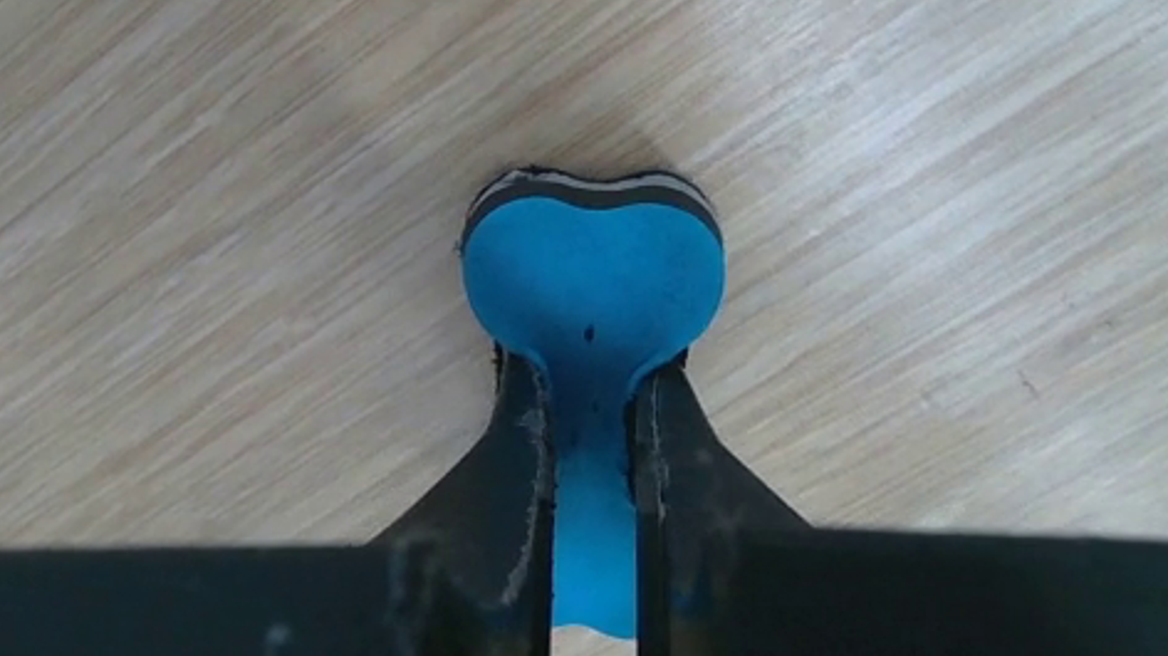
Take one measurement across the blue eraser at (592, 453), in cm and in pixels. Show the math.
Real size ≈ 6.5 cm
Endpoints: (592, 181), (592, 630)
Size in the image = 630 − 181 = 449 px
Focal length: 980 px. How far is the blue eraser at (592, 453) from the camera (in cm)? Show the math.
Distance from the camera = focal length × real size ÷ size in the image = 980 × 6.5 ÷ 449 = 14.2 cm
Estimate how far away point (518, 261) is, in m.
0.130
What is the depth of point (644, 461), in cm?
10.4
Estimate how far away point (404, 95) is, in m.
0.145
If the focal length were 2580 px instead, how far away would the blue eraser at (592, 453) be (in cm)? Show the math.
Distance from the camera = focal length × real size ÷ size in the image = 2580 × 6.5 ÷ 449 = 37.3 cm
